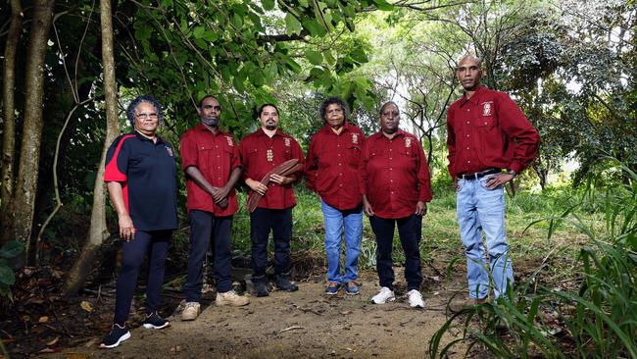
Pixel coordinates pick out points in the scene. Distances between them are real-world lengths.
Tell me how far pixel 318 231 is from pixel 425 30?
8.88m

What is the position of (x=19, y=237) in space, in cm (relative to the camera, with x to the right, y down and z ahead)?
(-240, 47, 394)

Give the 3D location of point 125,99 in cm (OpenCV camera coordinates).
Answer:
(-363, -150, 924)

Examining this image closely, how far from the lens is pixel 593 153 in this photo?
1064cm

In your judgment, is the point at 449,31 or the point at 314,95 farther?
the point at 314,95

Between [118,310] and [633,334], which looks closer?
[633,334]

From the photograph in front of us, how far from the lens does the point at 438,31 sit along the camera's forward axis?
44.1 ft

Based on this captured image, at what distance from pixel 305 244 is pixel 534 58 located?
28.9ft

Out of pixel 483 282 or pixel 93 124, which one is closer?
pixel 483 282

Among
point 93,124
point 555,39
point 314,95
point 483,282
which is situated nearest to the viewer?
point 483,282

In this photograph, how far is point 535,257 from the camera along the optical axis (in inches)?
207

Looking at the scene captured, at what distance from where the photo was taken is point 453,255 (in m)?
5.83

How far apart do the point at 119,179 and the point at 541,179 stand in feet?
39.9

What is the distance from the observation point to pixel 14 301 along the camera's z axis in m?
3.82

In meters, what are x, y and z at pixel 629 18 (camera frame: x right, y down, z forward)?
(7.50, -3.88, 11.83)

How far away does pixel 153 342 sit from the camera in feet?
10.7

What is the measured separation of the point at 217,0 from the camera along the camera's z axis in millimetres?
4207

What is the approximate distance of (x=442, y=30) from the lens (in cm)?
1340

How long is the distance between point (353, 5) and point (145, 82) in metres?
2.65

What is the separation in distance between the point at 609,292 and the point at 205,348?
235 centimetres

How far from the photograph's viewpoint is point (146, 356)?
9.91 ft

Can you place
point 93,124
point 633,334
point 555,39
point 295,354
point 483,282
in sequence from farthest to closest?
point 555,39, point 93,124, point 483,282, point 295,354, point 633,334

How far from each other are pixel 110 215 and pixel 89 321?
10.2ft
